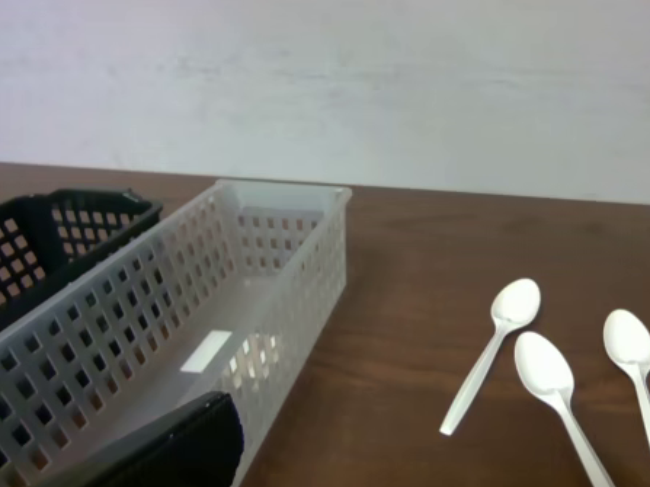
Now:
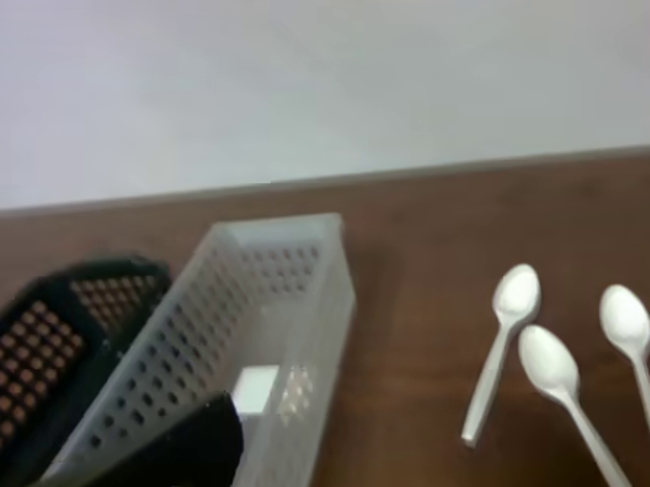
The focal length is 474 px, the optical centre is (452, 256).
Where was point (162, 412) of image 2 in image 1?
[112, 345]
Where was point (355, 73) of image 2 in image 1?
[387, 84]
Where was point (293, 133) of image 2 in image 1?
[313, 133]
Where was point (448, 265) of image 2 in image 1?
[447, 272]
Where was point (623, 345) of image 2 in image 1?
[624, 363]
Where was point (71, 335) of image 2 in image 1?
[35, 265]
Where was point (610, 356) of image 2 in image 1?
[609, 374]
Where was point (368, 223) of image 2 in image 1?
[371, 226]
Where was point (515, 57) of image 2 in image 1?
[542, 96]
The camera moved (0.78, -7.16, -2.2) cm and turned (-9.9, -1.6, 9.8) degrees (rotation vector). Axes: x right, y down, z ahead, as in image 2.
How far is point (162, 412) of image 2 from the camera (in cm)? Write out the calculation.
Same point in image 1: (112, 345)
Lens distortion: small
Without the rotation = (112, 345) rotated by (9.9, 1.6, -9.8) degrees = (153, 314)
Parallax in y = 314 - 412 = -98 px
Pixels from centre = 314 - 256 = 58 px
Depth = (focal length * move down - pixels from centre * move ahead) / parallax = (474 * (-7.16) - 58 * (-2.2)) / (-98) = (-3393.84 - (-127.6)) / (-98) = -3266.24 / (-98) = 33.3 cm
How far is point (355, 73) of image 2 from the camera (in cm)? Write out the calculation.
Same point in image 1: (387, 84)
Lens distortion: small
Without the rotation = (387, 84) rotated by (9.9, 1.6, -9.8) degrees = (358, 0)
Parallax in y = 0 - 73 = -73 px
Pixels from centre = 0 - 256 = -256 px
Depth = (focal length * move down - pixels from centre * move ahead) / parallax = (474 * (-7.16) - (-256) * (-2.2)) / (-73) = (-3393.84 - 563.2) / (-73) = -3957.04 / (-73) = 54.2 cm
